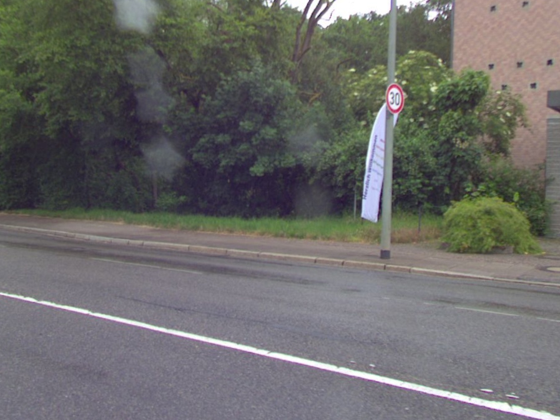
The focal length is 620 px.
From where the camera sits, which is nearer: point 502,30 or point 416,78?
point 416,78

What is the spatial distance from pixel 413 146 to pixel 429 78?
3.84 meters

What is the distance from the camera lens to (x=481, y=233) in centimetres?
1389

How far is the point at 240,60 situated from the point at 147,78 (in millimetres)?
3365

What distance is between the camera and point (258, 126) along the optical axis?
20.0m

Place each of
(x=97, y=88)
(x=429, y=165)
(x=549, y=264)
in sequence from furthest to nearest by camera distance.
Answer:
(x=97, y=88) > (x=429, y=165) > (x=549, y=264)

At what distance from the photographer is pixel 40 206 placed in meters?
29.4

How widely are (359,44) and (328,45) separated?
645 inches

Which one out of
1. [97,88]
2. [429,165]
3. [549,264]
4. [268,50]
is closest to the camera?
[549,264]

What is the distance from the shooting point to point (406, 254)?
13804 millimetres

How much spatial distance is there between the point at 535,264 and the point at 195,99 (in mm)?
13267

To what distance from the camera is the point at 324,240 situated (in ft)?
53.2

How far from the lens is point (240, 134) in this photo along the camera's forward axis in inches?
808

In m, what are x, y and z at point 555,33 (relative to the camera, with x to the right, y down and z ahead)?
(9.41, -5.95, 22.19)

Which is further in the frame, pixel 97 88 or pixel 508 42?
pixel 508 42

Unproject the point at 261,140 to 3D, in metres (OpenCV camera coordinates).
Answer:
(-0.63, -2.16, 19.62)

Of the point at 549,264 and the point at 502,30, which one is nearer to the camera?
the point at 549,264

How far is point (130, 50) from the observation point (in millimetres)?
19623

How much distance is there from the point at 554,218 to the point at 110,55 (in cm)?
1405

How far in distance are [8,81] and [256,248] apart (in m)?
15.3

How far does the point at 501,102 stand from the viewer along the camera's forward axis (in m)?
20.8

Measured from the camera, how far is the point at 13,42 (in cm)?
2616

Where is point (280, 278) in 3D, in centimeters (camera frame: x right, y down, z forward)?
(-1, 112, 1078)
